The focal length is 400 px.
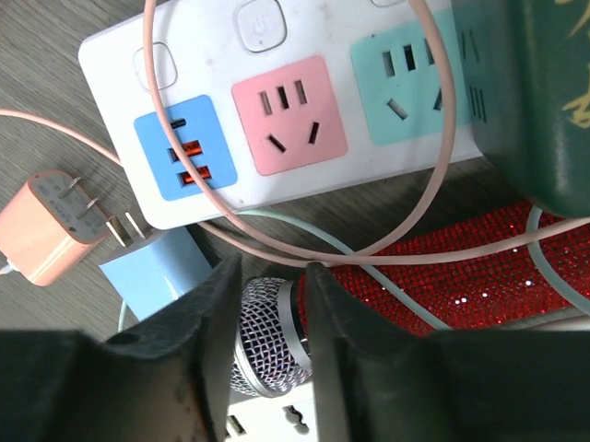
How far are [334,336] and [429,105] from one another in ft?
0.27

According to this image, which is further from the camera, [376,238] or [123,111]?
[376,238]

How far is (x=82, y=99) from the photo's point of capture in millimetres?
184

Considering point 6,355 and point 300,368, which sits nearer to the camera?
point 6,355

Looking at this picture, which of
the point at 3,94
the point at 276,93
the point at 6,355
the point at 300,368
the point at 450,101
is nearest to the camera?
the point at 6,355

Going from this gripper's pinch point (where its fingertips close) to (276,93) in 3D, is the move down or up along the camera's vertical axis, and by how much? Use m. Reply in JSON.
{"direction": "up", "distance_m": 0.060}

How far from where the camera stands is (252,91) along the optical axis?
0.14 m

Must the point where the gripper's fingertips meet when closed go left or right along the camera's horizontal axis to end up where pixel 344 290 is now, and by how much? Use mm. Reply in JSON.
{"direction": "right", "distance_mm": 22}

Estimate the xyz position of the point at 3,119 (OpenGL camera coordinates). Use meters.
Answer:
(-0.150, 0.052, -0.197)

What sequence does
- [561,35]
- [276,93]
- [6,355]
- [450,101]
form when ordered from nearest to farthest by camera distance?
[6,355] → [561,35] → [450,101] → [276,93]

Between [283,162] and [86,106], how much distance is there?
10.9 centimetres

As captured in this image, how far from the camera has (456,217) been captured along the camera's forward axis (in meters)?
0.17

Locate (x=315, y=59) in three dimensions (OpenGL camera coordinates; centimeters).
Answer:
(0.7, 5.2, -12.8)

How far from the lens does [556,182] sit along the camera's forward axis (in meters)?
0.07

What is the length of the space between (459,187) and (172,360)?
14.1cm

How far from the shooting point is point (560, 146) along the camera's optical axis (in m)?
0.07

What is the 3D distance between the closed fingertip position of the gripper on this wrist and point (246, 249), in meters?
0.04

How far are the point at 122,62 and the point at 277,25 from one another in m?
0.06

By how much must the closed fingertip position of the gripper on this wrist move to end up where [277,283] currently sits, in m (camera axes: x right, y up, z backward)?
(0.001, -0.010, -0.023)

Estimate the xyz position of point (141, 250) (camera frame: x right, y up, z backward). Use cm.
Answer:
(-6.6, -1.3, -17.0)

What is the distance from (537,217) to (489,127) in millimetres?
49

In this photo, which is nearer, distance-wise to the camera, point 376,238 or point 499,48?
point 499,48

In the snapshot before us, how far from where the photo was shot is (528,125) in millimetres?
72

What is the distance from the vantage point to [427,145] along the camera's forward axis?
0.13 m

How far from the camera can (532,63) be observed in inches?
2.63

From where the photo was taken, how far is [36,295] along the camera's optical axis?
0.24 m

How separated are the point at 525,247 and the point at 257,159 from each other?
9.6cm
